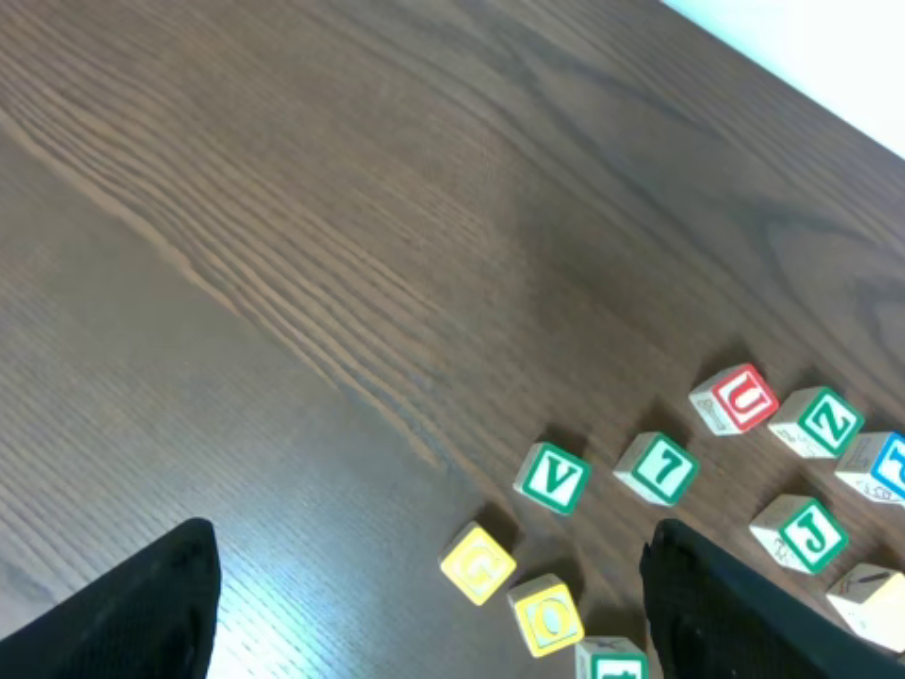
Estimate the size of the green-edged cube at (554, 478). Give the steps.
Physical size ~ 3.5 cm
Edge pixels: (523, 462), (582, 492)
Size in pixels = sqrt((582 - 523)**2 + (492 - 462)**2) = 66 px
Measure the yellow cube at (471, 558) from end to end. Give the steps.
Physical size ~ 3.4 cm
Edge pixels: (453, 540), (498, 585)
Size in pixels = sqrt((498 - 453)**2 + (585 - 540)**2) = 64 px
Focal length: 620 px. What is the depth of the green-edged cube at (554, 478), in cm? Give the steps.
Distance = focal length * physical size / size in pixels = 620 * 3.5 / 66 = 32.9 cm
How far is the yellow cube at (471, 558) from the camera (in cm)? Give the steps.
Distance = focal length * physical size / size in pixels = 620 * 3.4 / 64 = 32.9 cm
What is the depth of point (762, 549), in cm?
35.8
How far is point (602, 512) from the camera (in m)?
0.361
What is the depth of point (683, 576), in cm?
8.2
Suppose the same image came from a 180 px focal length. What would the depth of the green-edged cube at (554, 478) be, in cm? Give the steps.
Distance = focal length * physical size / size in pixels = 180 * 3.5 / 66 = 9.5 cm
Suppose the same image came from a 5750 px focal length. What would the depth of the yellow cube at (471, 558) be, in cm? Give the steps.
Distance = focal length * physical size / size in pixels = 5750 * 3.4 / 64 = 305.5 cm
